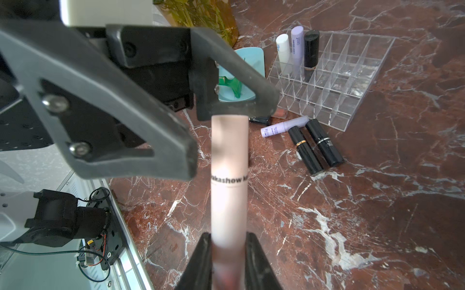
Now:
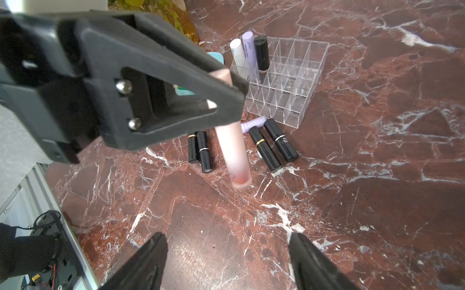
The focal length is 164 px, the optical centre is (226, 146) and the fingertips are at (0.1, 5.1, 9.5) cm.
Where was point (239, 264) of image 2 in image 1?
[271, 263]
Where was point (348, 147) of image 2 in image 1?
[406, 157]
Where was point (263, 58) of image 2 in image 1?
[311, 55]
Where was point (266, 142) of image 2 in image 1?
[307, 143]
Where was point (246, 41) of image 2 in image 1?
[295, 37]
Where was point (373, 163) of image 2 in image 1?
[439, 177]
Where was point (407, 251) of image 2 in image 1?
out of view
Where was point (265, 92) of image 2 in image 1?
[310, 90]
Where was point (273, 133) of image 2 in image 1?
[315, 135]
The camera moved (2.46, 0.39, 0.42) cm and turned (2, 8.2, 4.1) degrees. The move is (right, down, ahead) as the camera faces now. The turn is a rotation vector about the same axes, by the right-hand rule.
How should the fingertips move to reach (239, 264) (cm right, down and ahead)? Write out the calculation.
In image 1: (271, 263)
Lens distortion: small
Corrected for the turn = (271, 263) rotated by (-2, -8.2, -4.1) degrees = (256, 265)
Disparity in x = 256 − 239 = 17 px
Pixels from centre = 256 − 226 = 30 px
Depth = (focal length × move right − pixels from centre × move ahead) / disparity = (164 × 2.46 − 30 × 0.42) / 17 = (403.44 − 12.6) / 17 = 390.84 / 17 = 23.0 cm
Right of the camera ≈ 1.7 cm
Down from the camera ≈ 15.7 cm
Offset = (right, down, depth) − fingertips = (1.7, 15.7, 23.0) − (0.1, 5.1, 9.5) = (1.6, 10.6, 13.5) cm
Would the fingertips close on that exact spot? no
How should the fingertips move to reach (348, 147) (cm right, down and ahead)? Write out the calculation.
In image 1: (406, 157)
Lens distortion: small
Corrected for the turn = (406, 157) rotated by (-2, -8.2, -4.1) degrees = (362, 150)
Disparity in x = 362 − 348 = 14 px
Pixels from centre = 362 − 226 = 136 px
Depth = (focal length × move right − pixels from centre × move ahead) / disparity = (164 × 2.46 − 136 × 0.42) / 14 = (403.44 − 57.12) / 14 = 346.32 / 14 = 24.7 cm
Right of the camera = (x − centre x) × depth / focal length = (348 − 226) × 24.7 / 164 = 18.4 cm
Down from the camera = (y − centre y) × depth / focal length = (147 − 146) × 24.7 / 164 = 0.2 cm
Offset = (right, down, depth) − fingertips = (18.4, 0.2, 24.7) − (0.1, 5.1, 9.5) = (18.3, -4.9, 15.2) cm
Would the fingertips close on that exact spot? no
